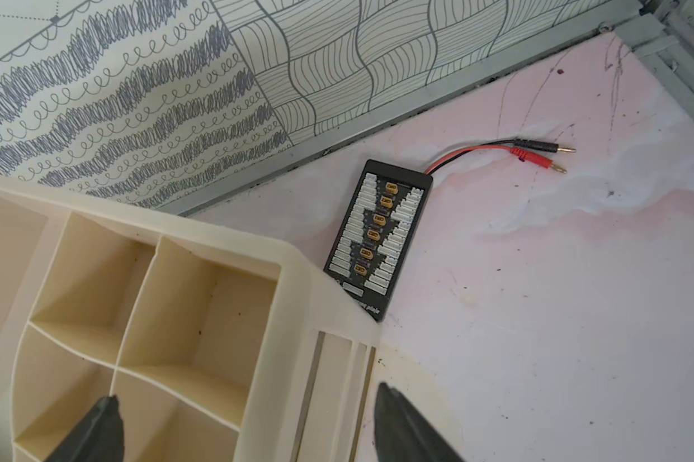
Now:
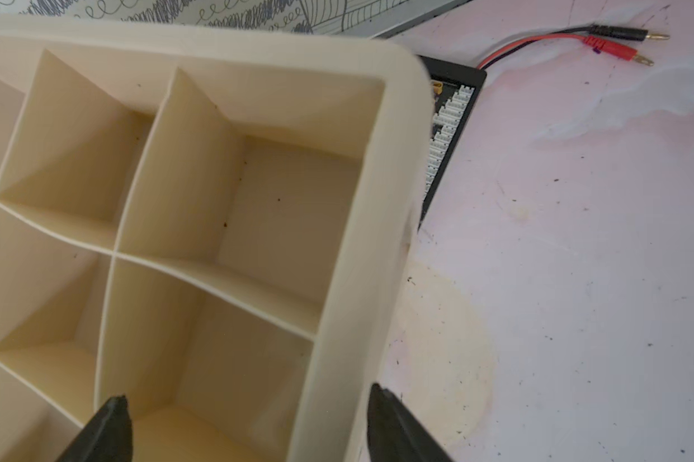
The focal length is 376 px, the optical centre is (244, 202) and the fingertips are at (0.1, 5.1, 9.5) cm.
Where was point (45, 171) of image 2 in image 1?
[66, 296]
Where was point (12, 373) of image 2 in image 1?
[32, 457]
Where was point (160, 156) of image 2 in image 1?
[151, 293]
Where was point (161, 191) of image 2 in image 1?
[155, 317]
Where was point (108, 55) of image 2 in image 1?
[116, 222]
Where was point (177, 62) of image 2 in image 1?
[161, 234]
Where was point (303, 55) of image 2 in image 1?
[236, 243]
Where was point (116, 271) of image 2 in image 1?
[116, 380]
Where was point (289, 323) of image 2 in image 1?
[226, 420]
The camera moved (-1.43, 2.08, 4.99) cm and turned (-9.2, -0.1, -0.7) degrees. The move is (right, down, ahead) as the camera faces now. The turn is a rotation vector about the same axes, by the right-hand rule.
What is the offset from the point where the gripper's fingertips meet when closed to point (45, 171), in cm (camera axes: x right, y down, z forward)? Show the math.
In image 1: (66, 296)
Lens distortion: small, but non-square pixels can throw off triangulation
Depth ≈ 13.0 cm
Right of the camera = (x - centre x) × depth / focal length = (45 - 244) × 13.0 / 376 = -6.9 cm
Down from the camera = (y - centre y) × depth / focal length = (171 - 202) × 13.0 / 376 = -1.1 cm
From the fingertips = (right, down, depth) - fingertips = (-6.9, -1.1, 13.0) - (0.1, 5.1, 9.5) = (-7.0, -6.2, 3.5) cm
Between the fingers? no
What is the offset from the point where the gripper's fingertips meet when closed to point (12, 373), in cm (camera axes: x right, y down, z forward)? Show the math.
In image 1: (32, 457)
Lens distortion: small
Corrected for the turn = (32, 457) rotated by (9.2, 0.1, 0.7) degrees = (49, 374)
Disparity in x = 49 - 12 = 37 px
Pixels from centre = 49 - 244 = -195 px
Depth = (focal length × move right - pixels from centre × move ahead) / disparity = (376 × (-1.43) - (-195) × 4.99) / 37 = (-537.68 - (-973.05)) / 37 = 435.37 / 37 = 11.8 cm
Right of the camera ≈ -7.3 cm
Down from the camera ≈ 5.0 cm
From the fingertips = (right, down, depth) - fingertips = (-7.3, 5.0, 11.8) - (0.1, 5.1, 9.5) = (-7.4, -0.1, 2.3) cm
Between the fingers? no
